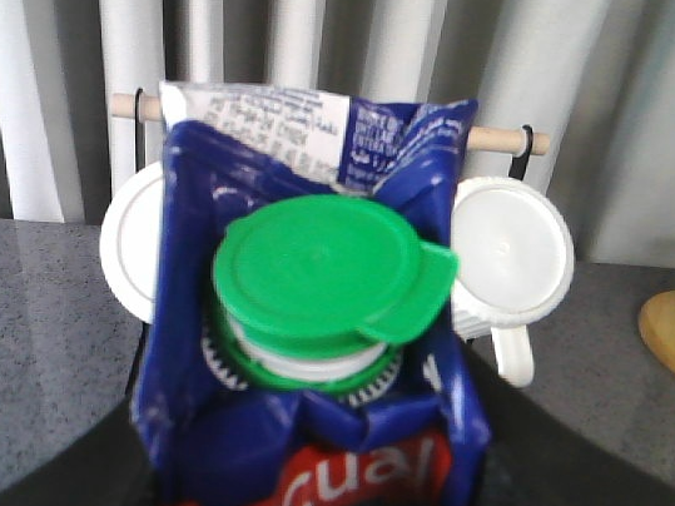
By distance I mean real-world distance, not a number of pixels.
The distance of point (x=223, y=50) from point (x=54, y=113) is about 6 in.
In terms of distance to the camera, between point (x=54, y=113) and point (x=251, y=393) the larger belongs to point (x=54, y=113).
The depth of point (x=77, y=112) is 19 in.
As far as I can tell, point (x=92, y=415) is 15 in from the camera.
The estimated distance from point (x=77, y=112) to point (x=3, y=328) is 7 in.
